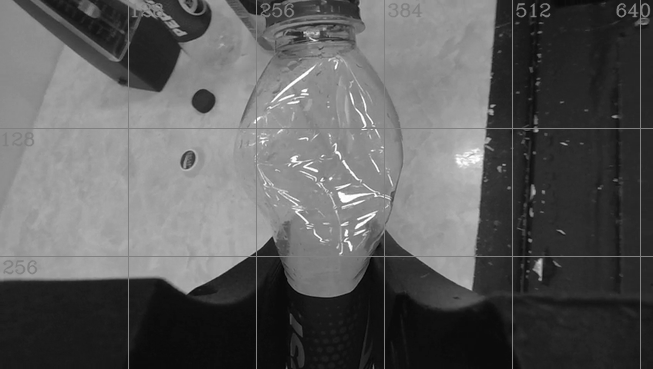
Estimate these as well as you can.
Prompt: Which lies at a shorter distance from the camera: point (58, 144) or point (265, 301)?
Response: point (265, 301)

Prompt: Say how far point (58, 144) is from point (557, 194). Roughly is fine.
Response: about 68 cm

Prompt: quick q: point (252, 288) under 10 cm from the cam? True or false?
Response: true

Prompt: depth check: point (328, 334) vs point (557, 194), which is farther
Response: point (557, 194)

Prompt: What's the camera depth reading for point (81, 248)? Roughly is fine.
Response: about 45 cm

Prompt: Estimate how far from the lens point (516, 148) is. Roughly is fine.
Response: about 30 cm

